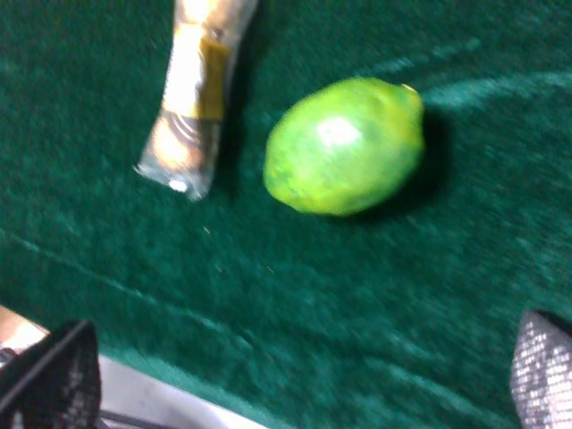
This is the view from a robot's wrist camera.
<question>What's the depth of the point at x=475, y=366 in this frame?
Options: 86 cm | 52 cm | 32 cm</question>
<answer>32 cm</answer>
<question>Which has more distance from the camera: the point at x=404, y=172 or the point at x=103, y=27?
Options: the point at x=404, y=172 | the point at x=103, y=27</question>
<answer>the point at x=103, y=27</answer>
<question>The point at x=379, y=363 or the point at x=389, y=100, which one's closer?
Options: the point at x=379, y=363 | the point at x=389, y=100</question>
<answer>the point at x=389, y=100</answer>
